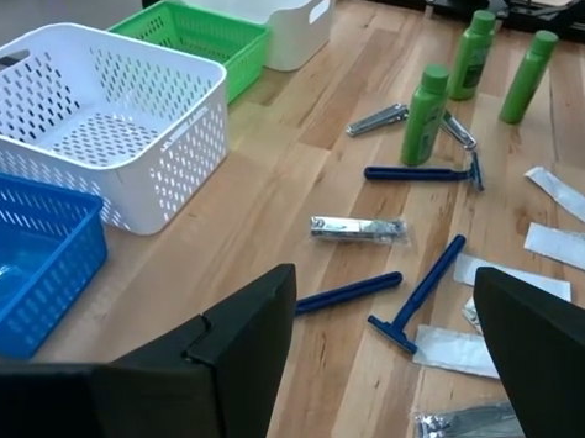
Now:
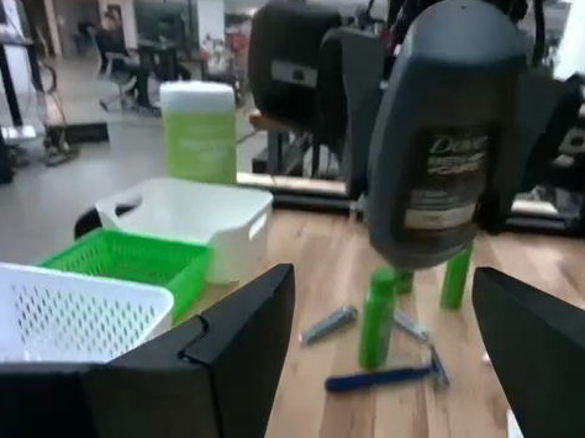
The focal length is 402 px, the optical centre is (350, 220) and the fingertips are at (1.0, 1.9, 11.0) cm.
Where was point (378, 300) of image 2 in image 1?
[426, 98]
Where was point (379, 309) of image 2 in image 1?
[426, 107]
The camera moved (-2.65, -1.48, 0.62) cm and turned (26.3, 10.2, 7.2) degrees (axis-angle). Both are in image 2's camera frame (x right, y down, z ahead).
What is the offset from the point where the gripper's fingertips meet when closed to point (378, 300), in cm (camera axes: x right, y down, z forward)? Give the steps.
Same point in image 1: (426, 98)
Lens distortion: small
Corrected for the turn = (426, 98) rotated by (-26.3, -10.2, -7.2) degrees = (348, 283)
Disparity in x = 348 − 378 = -30 px
Pixels from centre = 348 − 350 = -2 px
Depth = (focal length × move right − pixels from centre × move ahead) ÷ disparity = (402 × (-2.65) − (-2) × 0.62) ÷ (-30) = (-1065.3 − (-1.24)) ÷ (-30) = -1064.06 ÷ (-30) = 35.5 cm
Right of the camera = (x − centre x) × depth ÷ focal length = (378 − 350) × 35.5 ÷ 402 = 2.5 cm
Down from the camera = (y − centre y) × depth ÷ focal length = (300 − 220) × 35.5 ÷ 402 = 7.1 cm
From the fingertips = (right, down, depth) − fingertips = (2.5, 7.1, 35.5) − (1.0, 1.9, 11.0) = (1.5, 5.2, 24.5) cm
Would closing now pinch that exact spot? no
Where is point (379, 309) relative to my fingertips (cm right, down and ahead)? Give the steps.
Same point in image 1: (426, 107)
Lens distortion: small
Corrected for the turn = (426, 107) rotated by (-26.3, -10.2, -7.2) degrees = (349, 292)
Disparity in x = 349 − 379 = -30 px
Pixels from centre = 349 − 350 = -1 px
Depth = (focal length × move right − pixels from centre × move ahead) ÷ disparity = (402 × (-2.65) − (-1) × 0.62) ÷ (-30) = (-1065.3 − (-0.62)) ÷ (-30) = -1064.68 ÷ (-30) = 35.5 cm
Right of the camera = (x − centre x) × depth ÷ focal length = (379 − 350) × 35.5 ÷ 402 = 2.6 cm
Down from the camera = (y − centre y) × depth ÷ focal length = (309 − 220) × 35.5 ÷ 402 = 7.9 cm
From the fingertips = (right, down, depth) − fingertips = (2.6, 7.9, 35.5) − (1.0, 1.9, 11.0) = (1.6, 6.0, 24.5) cm
Would closing now pinch that exact spot? no
